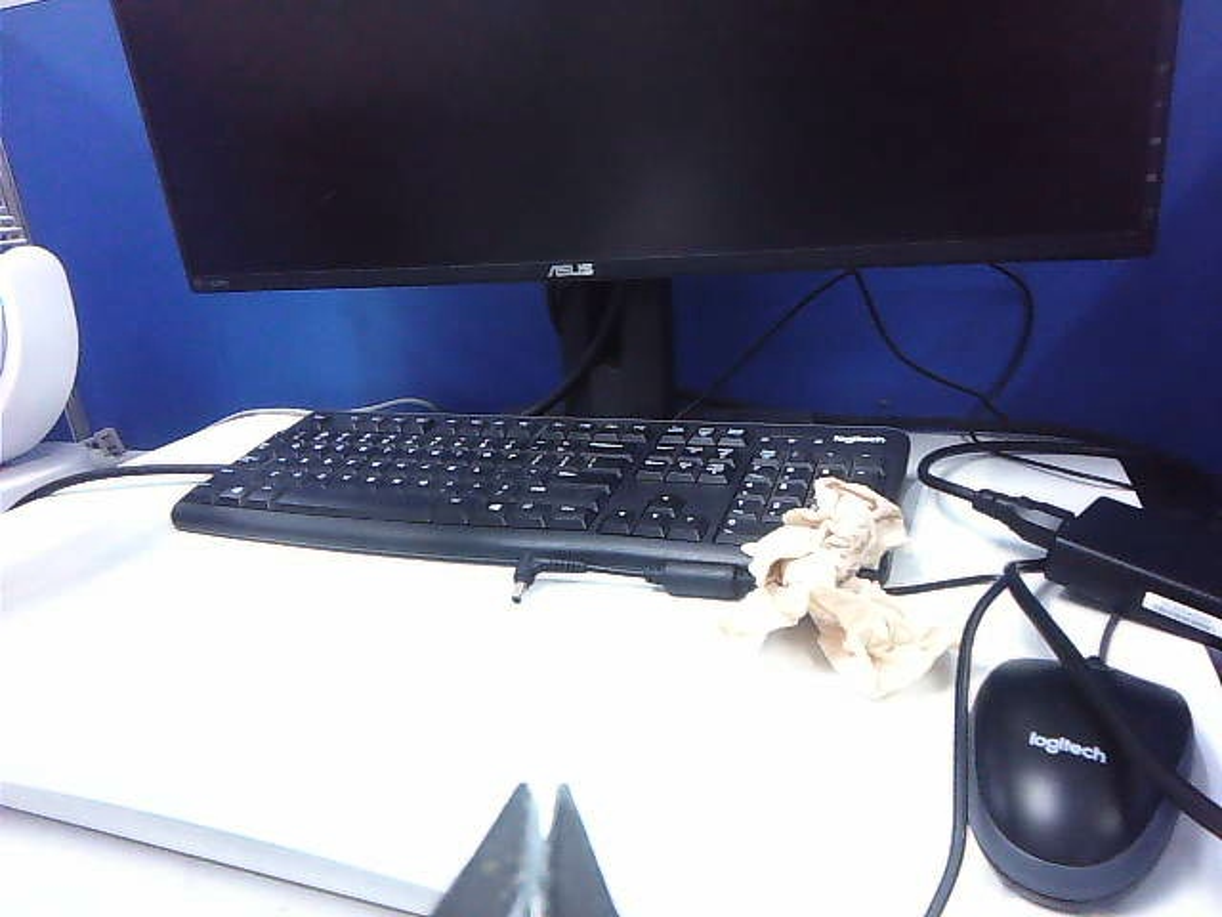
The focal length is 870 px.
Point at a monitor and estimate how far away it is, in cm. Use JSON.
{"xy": [650, 136], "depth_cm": 47.4}
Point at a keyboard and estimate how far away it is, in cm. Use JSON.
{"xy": [543, 491], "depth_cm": 49.4}
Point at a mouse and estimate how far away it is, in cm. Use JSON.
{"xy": [1077, 772], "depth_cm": 24.1}
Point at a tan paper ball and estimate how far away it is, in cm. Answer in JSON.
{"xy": [839, 583], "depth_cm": 36.9}
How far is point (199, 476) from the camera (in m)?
0.645
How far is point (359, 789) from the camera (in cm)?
30.9
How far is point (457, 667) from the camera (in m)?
0.378
